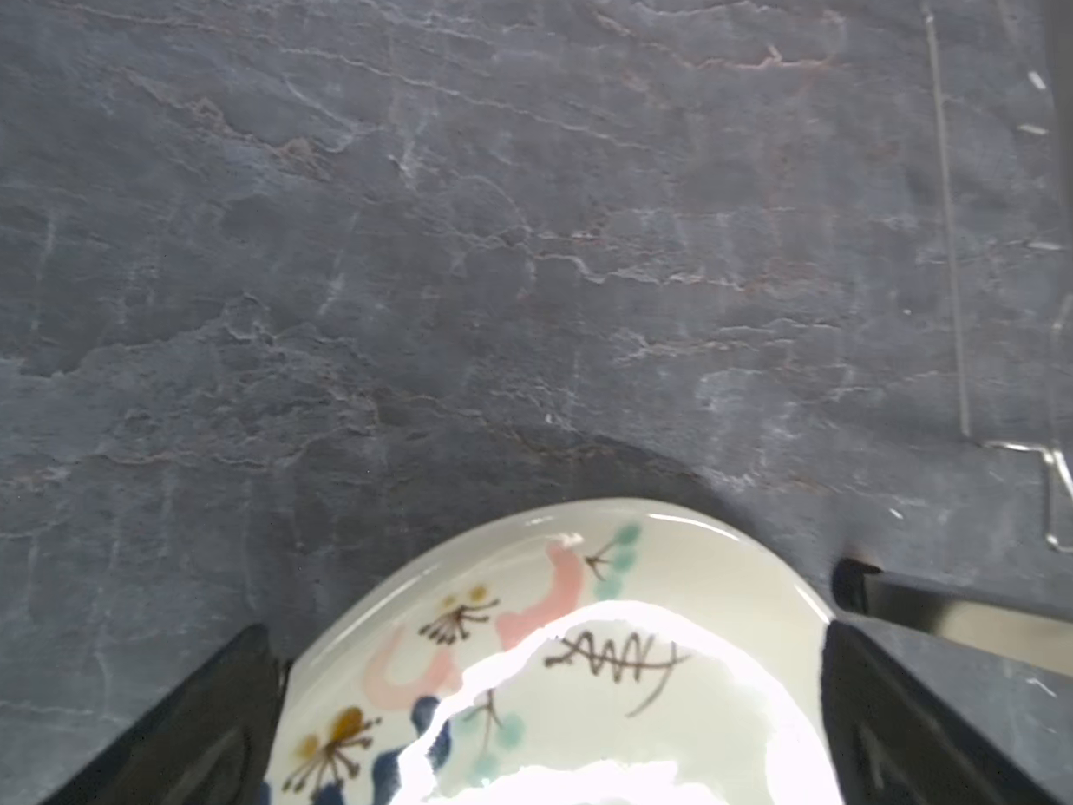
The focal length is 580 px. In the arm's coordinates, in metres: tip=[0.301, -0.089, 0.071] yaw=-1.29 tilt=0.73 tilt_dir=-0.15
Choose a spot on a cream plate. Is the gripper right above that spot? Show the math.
Cream plate: pixel (572, 672)
Spot straight below the gripper: (477, 584)
Error right in the picture: about 0.028 m
Error up in the picture: about -0.025 m
Picture right, in the arm's axes = (cos(yaw), sin(yaw)) = (cos(-1.29), sin(-1.29)) = (0.277, -0.961)
Picture up, in the arm's axes = (-sin(yaw), cos(yaw)) = (0.961, 0.277)
Move = error right * picture right + error up * picture up = 0.028 * (0.277, -0.961) + (-0.025) * (0.961, 0.277) = (-0.016, -0.034) m
New position = tip + move = (0.301, -0.089) + (-0.016, -0.034) = (0.285, -0.123) m
Distance to move = sqrt((-0.016)^2 + (-0.034)^2) = 0.038 m
Lined up (within 0.02 m)? 0.038 >= 0.02, so no
